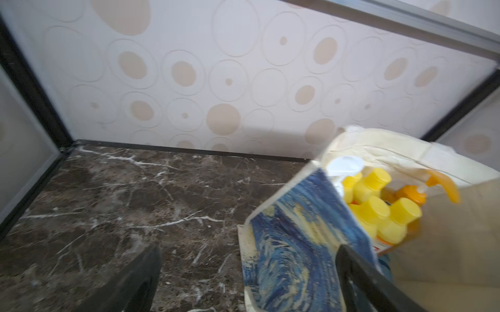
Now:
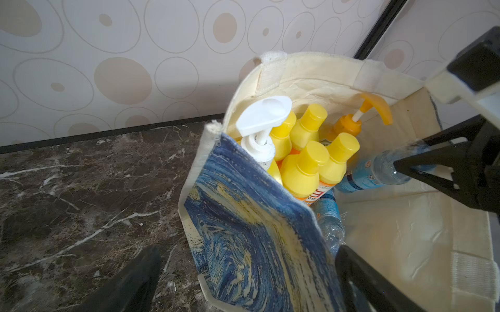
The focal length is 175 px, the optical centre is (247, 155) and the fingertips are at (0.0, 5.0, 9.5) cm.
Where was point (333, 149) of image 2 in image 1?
[394, 210]
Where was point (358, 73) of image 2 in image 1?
[425, 151]
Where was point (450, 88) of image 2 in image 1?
out of view
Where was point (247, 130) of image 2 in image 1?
[331, 172]
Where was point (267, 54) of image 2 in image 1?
[350, 127]
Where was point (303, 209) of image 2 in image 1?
[364, 235]
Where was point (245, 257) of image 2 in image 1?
[303, 273]
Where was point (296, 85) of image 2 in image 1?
[365, 150]
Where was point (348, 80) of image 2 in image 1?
[414, 156]
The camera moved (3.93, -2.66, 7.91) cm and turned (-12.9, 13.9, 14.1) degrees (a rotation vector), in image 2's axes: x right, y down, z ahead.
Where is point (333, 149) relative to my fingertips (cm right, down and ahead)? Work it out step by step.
Match in image 1: (394, 210)
Lens distortion: small, but non-square pixels can throw off triangulation
Estimated depth ~ 21.6 cm
Right of the camera = (x - centre x) * depth / focal length = (333 - 247) * 21.6 / 175 = 10.6 cm
Down from the camera = (y - centre y) * depth / focal length = (149 - 155) * 21.6 / 175 = -0.7 cm
Offset = (right, down, depth) - fingertips = (10.6, -0.7, 21.6) - (0.0, 5.0, 9.5) = (10.6, -5.7, 12.1) cm
Would the fingertips close on that exact spot? no
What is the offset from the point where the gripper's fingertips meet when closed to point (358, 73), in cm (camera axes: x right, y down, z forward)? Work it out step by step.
Match in image 1: (425, 151)
Lens distortion: small
Without the rotation = (425, 151) rotated by (12.9, -13.9, -14.1) degrees = (352, 82)
Parallax in y = 82 - 73 = 9 px, too small to triangulate
Estimated depth ~ 23.3 cm
Right of the camera ~ 14.7 cm
Down from the camera ~ -10.3 cm
Offset = (right, down, depth) - fingertips = (14.7, -10.3, 23.3) - (0.0, 5.0, 9.5) = (14.7, -15.3, 13.8) cm
Would the fingertips close on that exact spot? no
